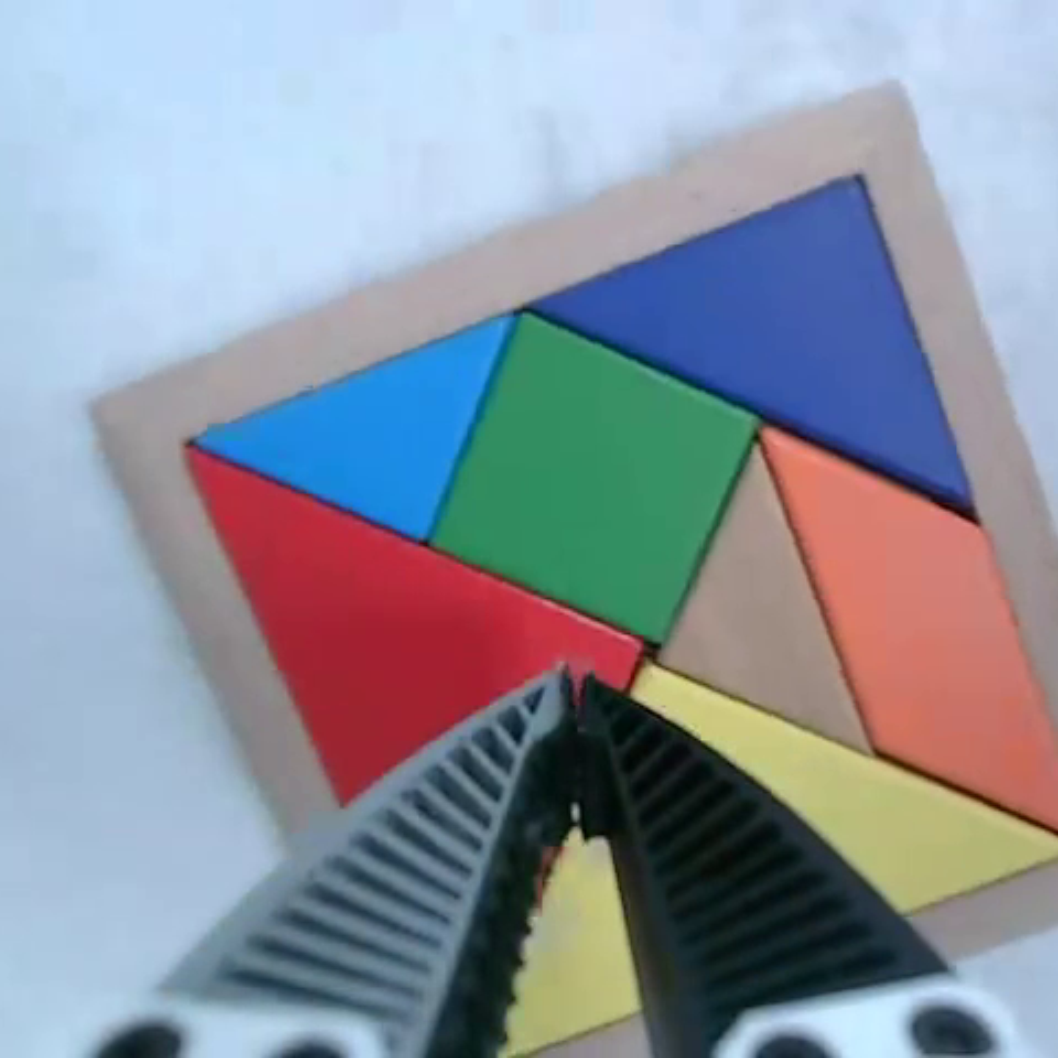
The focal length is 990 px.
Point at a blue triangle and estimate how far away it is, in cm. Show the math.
Location: (779, 314)
Opposite edges: (750, 408), (856, 180)
Size in pixels = √((856 - 750)² + (408 - 180)²) = 251 px
Physical size ≈ 3.3 cm
Distance = focal length · physical size / size in pixels = 990 · 3.3 / 251 = 13.0 cm
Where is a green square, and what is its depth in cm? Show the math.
Location: (598, 468)
Opposite edges: (477, 429), (712, 530)
Size in pixels = √((712 - 477)² + (530 - 429)²) = 256 px
Physical size ≈ 3.5 cm
Distance = focal length · physical size / size in pixels = 990 · 3.5 / 256 = 13.5 cm
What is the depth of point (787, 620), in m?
0.14
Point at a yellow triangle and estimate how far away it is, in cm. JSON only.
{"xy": [926, 843], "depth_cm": 14.5}
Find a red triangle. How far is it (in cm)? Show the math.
Location: (393, 640)
Opposite edges: (323, 761), (417, 545)
Size in pixels = √((417 - 323)² + (761 - 545)²) = 236 px
Physical size ≈ 3.4 cm
Distance = focal length · physical size / size in pixels = 990 · 3.4 / 236 = 14.3 cm
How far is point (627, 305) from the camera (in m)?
0.13
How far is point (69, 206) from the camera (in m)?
0.14
